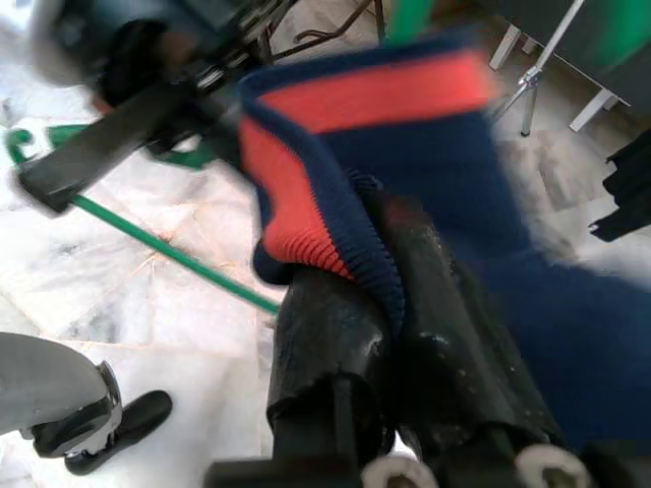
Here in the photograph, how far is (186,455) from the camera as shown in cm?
73.3

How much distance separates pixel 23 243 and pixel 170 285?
327 millimetres

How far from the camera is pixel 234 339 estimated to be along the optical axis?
852 millimetres

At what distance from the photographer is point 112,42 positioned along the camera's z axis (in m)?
0.103

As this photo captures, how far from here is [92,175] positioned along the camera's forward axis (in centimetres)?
10.5

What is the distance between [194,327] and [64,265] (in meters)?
0.313

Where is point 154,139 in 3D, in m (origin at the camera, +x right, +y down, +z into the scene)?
(-0.054, -0.031, 0.127)

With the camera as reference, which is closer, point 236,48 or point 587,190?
point 236,48

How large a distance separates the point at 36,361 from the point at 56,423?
97 millimetres

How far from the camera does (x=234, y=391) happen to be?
2.632 feet

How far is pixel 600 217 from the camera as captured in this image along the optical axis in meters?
1.180

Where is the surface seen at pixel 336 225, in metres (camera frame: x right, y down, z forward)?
(0.001, -0.002, 0.062)

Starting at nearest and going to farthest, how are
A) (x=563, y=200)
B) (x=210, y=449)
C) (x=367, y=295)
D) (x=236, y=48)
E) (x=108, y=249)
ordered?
(x=367, y=295)
(x=236, y=48)
(x=210, y=449)
(x=108, y=249)
(x=563, y=200)

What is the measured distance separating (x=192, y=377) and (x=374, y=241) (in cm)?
83.9

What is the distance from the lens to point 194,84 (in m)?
0.116

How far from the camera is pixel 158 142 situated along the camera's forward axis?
0.130 m

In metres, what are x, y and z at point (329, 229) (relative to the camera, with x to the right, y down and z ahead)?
(0.000, -0.001, 0.062)

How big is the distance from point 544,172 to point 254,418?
1.074 metres

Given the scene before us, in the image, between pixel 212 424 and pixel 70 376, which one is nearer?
pixel 70 376

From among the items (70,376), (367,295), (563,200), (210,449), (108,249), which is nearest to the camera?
(367,295)

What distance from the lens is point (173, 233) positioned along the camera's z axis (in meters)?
0.954

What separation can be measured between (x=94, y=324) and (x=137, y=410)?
213 millimetres

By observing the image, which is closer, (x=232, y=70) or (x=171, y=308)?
(x=232, y=70)
